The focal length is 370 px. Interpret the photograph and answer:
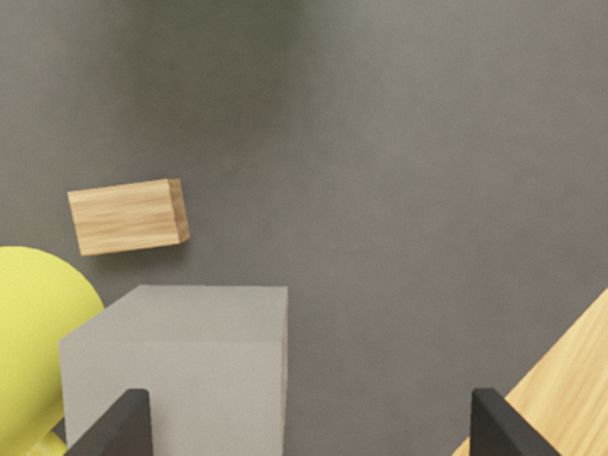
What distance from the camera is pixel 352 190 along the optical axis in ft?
0.52

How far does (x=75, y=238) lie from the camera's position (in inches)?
6.27

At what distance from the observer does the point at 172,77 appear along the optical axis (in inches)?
5.92

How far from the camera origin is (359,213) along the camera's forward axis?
15.9 cm

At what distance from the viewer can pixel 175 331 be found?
0.12 metres

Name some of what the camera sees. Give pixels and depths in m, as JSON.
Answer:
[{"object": "block", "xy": [130, 216], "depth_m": 0.143}]

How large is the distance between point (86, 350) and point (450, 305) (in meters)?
0.14

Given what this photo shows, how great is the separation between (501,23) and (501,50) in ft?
0.03

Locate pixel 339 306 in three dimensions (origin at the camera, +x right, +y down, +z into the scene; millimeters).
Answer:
(16, 35, 165)

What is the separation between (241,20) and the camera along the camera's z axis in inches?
5.81

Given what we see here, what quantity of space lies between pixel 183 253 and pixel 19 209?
0.07m

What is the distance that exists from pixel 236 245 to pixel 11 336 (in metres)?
0.08

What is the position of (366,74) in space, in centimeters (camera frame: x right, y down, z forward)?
(2.5, -6.3, 15.1)

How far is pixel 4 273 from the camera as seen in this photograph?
0.13 meters

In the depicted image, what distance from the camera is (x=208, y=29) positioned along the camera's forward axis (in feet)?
0.48
